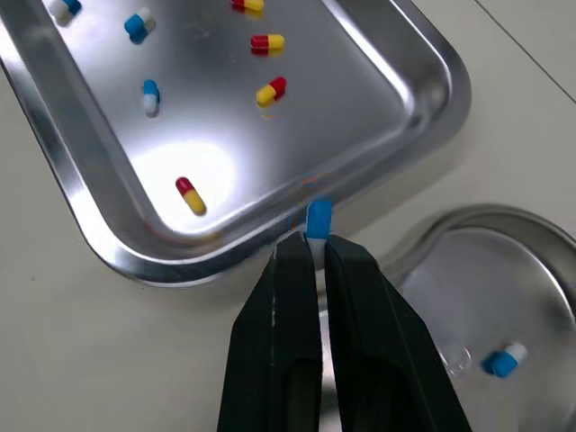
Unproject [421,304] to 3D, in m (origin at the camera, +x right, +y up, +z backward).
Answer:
(0.065, -0.043, -0.172)

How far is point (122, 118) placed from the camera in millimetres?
192

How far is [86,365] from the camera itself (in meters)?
0.155

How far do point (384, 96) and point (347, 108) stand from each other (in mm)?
24

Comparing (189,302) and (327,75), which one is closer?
(189,302)

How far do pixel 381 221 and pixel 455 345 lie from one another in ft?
0.228

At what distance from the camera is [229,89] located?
0.202m

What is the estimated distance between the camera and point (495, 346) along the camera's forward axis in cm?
16.9

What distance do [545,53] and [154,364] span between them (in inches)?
11.63

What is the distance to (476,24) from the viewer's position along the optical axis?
0.760ft

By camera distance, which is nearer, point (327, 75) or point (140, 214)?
point (140, 214)

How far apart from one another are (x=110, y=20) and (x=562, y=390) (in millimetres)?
312

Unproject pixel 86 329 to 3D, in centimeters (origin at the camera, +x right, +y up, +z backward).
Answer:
(-9.2, -5.2, -16.0)

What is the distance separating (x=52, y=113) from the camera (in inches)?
6.58

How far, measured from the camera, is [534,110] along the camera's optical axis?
8.40 inches

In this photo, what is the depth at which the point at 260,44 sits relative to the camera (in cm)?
20.8

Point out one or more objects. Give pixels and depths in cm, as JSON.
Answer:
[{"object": "tray", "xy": [422, 86], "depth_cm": 19.6}, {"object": "blue-white capsule", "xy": [318, 218], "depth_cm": 10.3}]
